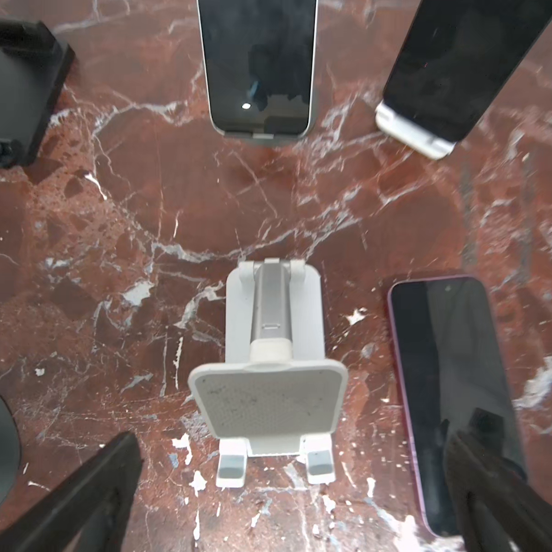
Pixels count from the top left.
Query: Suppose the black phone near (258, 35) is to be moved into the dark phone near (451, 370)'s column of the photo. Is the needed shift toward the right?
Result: yes
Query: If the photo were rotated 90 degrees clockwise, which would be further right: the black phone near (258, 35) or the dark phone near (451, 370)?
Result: the black phone
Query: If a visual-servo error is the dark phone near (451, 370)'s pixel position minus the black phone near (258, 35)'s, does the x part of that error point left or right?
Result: right
